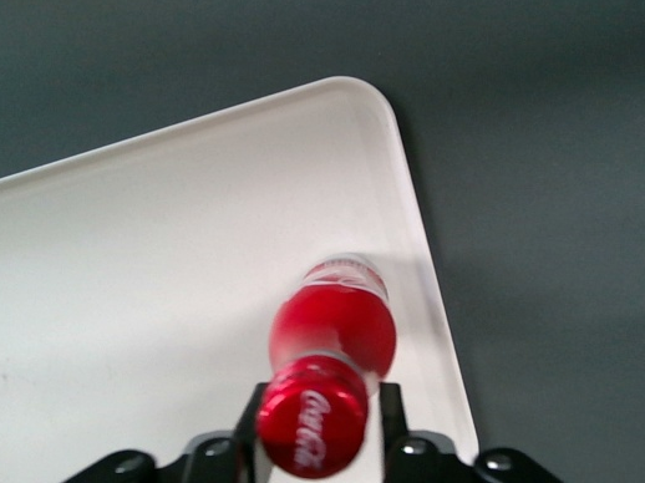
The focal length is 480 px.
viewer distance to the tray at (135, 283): 12.5 inches.
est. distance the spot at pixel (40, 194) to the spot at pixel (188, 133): 4.3 inches.
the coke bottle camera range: 4.9 inches.
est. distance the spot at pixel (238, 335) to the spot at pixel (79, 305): 4.3 inches.
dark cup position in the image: Not found.
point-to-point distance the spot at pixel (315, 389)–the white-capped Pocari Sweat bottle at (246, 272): White-capped Pocari Sweat bottle not found.
